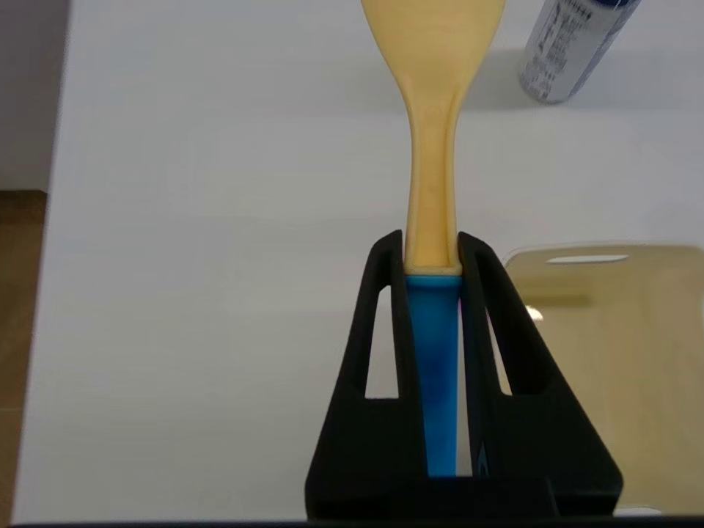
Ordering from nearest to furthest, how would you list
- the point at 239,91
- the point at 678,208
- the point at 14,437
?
the point at 678,208 < the point at 239,91 < the point at 14,437

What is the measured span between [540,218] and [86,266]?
325 mm

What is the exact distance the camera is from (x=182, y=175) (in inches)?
14.18

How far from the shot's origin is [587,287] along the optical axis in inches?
12.35

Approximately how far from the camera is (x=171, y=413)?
0.326 m

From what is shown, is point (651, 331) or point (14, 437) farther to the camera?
point (14, 437)

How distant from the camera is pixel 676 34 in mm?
350

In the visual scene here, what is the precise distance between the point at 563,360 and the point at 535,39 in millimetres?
219

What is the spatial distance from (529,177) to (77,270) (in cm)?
33.1

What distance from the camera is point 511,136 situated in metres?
0.345

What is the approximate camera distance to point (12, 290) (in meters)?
1.167

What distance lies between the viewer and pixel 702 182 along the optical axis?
0.323 metres

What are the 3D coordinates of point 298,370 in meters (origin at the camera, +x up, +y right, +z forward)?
(-0.072, -0.035, 0.323)

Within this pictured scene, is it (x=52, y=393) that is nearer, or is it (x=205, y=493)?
(x=205, y=493)

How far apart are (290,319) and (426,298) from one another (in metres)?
0.230

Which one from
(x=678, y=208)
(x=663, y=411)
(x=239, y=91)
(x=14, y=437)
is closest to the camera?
(x=663, y=411)

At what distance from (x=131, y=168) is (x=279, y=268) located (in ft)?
0.445

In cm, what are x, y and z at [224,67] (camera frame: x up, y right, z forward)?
(15.1, -9.7, 37.6)

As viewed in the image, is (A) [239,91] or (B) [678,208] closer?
(B) [678,208]

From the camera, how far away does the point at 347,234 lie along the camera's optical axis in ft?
1.114

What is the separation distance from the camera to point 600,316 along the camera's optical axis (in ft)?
1.016

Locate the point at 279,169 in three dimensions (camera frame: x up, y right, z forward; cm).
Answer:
(6.9, -5.2, 35.4)

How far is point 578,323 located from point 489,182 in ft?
0.387
